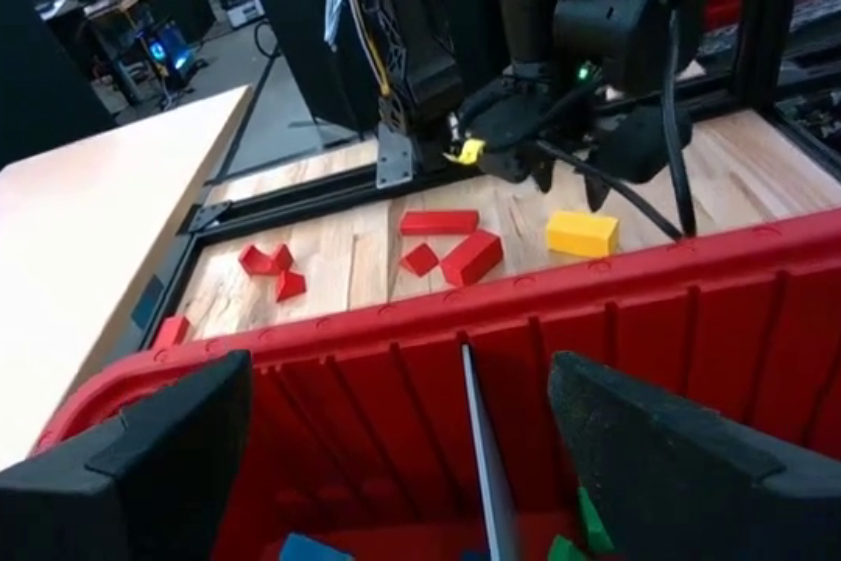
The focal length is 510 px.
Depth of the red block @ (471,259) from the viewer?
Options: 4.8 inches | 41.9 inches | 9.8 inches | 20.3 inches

20.3 inches

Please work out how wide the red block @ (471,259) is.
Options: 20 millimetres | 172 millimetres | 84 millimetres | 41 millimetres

41 millimetres

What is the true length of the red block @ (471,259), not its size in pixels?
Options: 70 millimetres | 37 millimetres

70 millimetres

